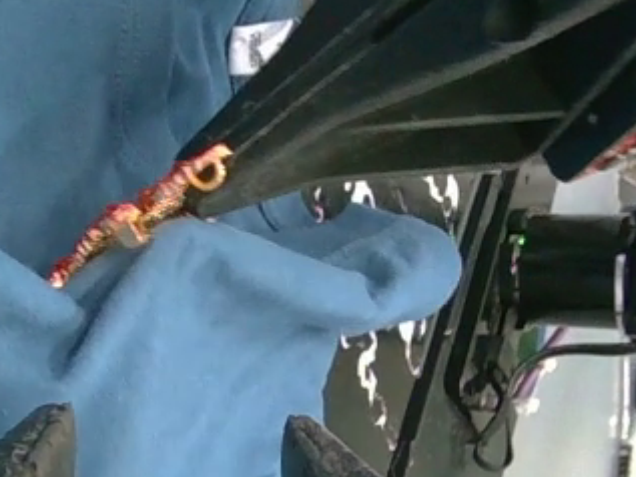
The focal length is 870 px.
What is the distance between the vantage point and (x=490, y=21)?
0.157 meters

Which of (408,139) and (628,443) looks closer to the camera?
(408,139)

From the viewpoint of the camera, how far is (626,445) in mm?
877

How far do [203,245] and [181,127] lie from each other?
49mm

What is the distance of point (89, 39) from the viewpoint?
20.8 cm

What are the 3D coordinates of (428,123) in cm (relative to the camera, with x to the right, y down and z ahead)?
(2.2, -2.3, 18.8)

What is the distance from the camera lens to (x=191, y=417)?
0.763 feet

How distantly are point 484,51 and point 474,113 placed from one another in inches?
1.19

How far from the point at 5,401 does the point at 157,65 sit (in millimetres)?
101

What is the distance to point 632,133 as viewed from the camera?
189 mm

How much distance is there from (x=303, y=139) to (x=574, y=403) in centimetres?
56.4

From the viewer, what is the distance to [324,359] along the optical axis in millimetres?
290

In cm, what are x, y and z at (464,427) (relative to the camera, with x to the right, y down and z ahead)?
(7.6, 10.0, 46.4)

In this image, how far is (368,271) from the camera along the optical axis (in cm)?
24.4

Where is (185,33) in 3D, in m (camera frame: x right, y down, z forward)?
(-0.037, -0.056, 0.239)

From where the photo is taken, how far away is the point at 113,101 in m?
0.218

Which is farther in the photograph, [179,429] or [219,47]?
[219,47]

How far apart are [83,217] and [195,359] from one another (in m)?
0.049

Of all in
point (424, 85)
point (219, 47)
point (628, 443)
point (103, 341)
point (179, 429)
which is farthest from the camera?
point (628, 443)

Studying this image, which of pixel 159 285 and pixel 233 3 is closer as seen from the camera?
pixel 159 285

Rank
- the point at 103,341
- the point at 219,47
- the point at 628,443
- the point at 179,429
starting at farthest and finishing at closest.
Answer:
the point at 628,443
the point at 219,47
the point at 179,429
the point at 103,341

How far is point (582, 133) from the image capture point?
0.656 feet

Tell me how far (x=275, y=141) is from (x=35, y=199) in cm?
5.8
